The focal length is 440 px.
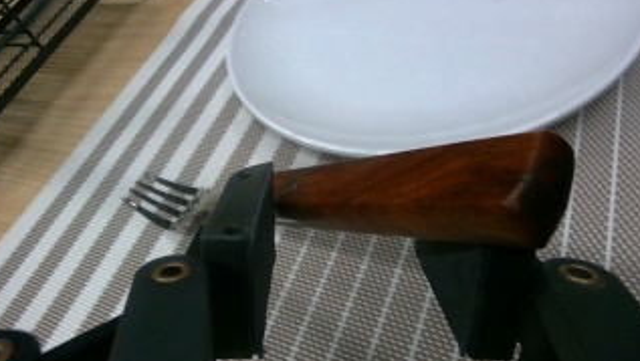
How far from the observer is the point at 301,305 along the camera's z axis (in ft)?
0.531

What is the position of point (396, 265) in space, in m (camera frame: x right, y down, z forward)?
(0.028, 0.031, 0.162)

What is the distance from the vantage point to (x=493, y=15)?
0.222 meters

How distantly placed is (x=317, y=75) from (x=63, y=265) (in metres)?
0.155

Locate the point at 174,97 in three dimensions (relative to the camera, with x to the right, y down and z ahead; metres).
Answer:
(-0.086, -0.049, 0.257)

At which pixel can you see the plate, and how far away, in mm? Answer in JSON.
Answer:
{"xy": [441, 31], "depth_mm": 226}

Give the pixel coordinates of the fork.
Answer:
(422, 186)

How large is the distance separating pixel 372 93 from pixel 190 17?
0.169m

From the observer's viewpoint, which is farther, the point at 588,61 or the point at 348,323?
the point at 588,61

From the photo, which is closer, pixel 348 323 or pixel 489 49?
pixel 348 323

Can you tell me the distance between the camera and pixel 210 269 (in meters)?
0.077

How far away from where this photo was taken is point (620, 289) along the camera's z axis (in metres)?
0.070

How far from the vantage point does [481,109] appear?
0.183m

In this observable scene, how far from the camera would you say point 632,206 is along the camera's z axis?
15.4cm

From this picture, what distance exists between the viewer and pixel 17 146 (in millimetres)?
270

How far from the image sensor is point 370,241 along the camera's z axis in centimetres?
17.1

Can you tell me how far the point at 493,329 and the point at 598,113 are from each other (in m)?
0.137

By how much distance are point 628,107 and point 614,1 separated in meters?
0.055

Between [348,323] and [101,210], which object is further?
[101,210]
